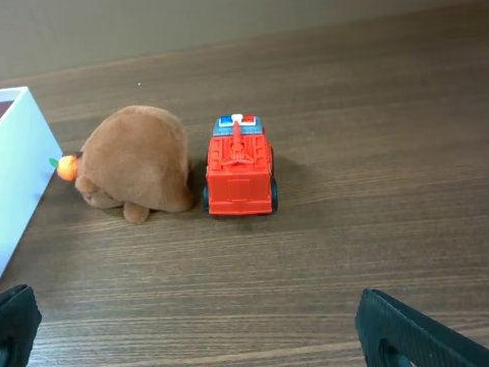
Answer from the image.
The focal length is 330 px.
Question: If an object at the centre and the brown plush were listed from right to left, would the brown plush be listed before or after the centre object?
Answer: After

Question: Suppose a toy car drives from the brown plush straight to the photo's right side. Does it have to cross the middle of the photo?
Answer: Yes

